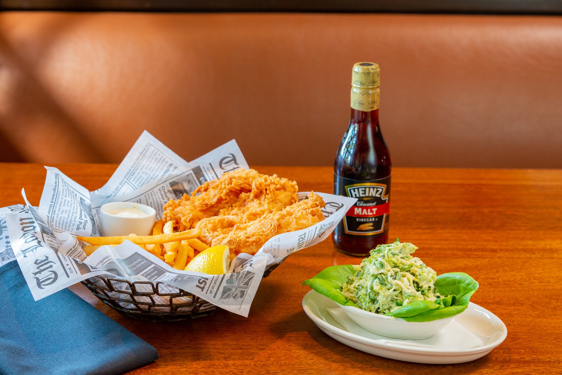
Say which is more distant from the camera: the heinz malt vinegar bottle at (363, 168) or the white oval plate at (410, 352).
It's the heinz malt vinegar bottle.
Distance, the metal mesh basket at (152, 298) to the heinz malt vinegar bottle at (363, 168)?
It comes to 342 mm.
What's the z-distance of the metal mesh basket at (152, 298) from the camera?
837 mm from the camera.
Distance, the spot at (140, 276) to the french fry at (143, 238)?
Best guess: 115 mm.
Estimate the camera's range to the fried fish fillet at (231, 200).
That's 1069 mm.
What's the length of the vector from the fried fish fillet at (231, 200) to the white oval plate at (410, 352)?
347 mm
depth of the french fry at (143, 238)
I'd estimate 936 mm.
